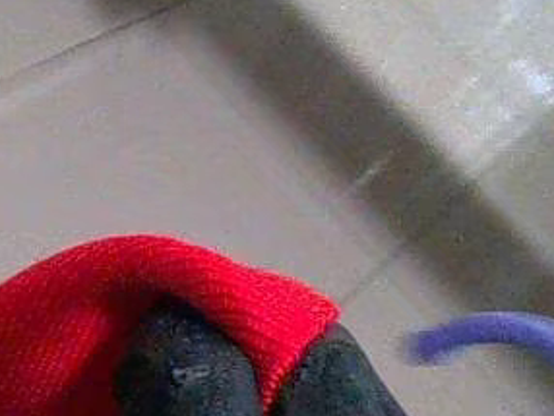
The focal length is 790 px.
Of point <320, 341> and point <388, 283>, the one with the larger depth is point <388, 283>.
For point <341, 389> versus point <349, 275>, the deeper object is point <349, 275>.
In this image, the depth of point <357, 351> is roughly 7.8 cm.
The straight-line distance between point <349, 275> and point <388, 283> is 6.9 cm.
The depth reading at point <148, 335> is 7.6 cm.
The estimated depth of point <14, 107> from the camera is 106.5 cm.
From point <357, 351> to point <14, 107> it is 106.6 cm.
